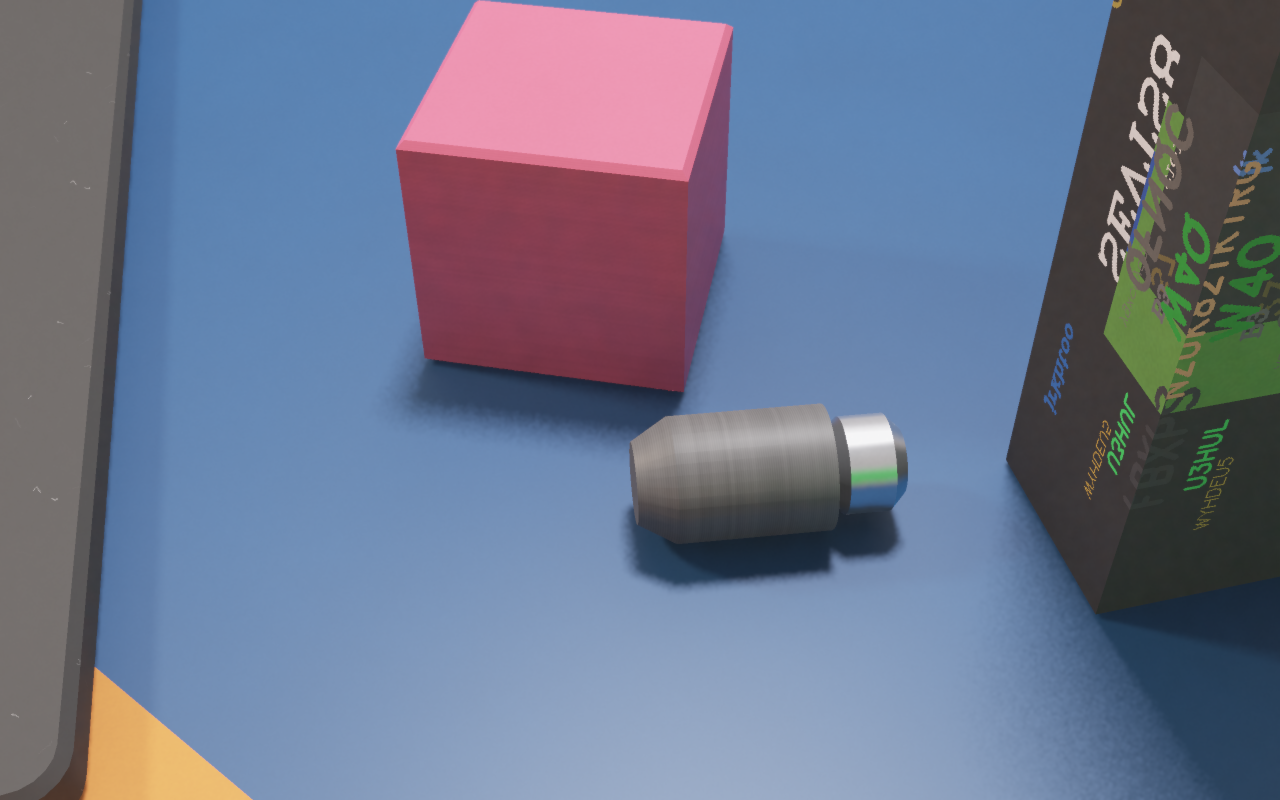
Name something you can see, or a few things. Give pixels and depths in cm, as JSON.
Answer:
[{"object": "plug", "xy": [763, 472], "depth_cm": 27.0}]

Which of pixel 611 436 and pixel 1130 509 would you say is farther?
pixel 611 436

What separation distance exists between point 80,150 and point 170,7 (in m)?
0.090

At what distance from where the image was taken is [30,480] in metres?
0.280

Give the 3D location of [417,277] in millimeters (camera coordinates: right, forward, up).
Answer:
(-45, 305, 25)

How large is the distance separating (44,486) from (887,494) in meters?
0.155

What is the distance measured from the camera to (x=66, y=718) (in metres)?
0.243

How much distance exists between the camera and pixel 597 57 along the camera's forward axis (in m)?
0.304

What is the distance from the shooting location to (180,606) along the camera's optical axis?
0.900 ft

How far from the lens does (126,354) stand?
0.324 m

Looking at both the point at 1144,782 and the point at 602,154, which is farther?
the point at 602,154

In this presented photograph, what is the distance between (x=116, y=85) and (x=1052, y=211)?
0.232 meters

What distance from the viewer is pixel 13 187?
0.347 m

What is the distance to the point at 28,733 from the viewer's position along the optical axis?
240 mm

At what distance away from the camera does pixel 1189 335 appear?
22.5cm

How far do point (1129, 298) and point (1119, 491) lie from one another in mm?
35

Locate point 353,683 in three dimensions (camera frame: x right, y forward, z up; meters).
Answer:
(-0.050, 0.262, -0.049)
